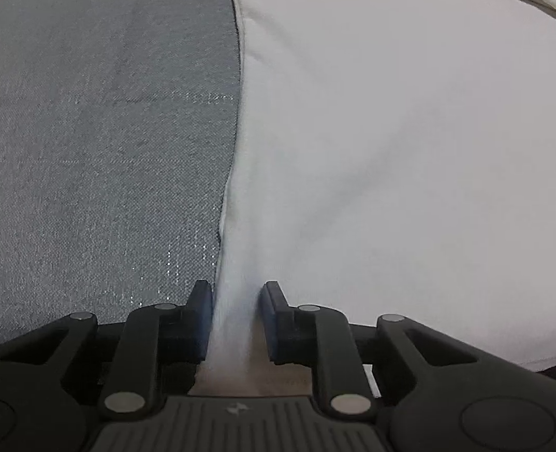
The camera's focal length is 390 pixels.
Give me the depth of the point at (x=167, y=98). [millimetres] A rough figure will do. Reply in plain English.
193 mm, roughly.
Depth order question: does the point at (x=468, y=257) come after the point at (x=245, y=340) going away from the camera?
yes
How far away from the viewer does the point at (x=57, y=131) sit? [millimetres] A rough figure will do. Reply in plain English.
Roughly 176 mm.
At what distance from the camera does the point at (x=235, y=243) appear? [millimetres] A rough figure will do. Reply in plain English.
Its depth is about 173 mm.
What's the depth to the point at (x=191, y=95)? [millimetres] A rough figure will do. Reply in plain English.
That's 196 mm.
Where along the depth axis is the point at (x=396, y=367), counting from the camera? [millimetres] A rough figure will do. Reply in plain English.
Close to 82 mm.
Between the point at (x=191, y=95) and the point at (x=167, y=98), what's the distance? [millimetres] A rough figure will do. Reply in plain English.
About 13 mm.
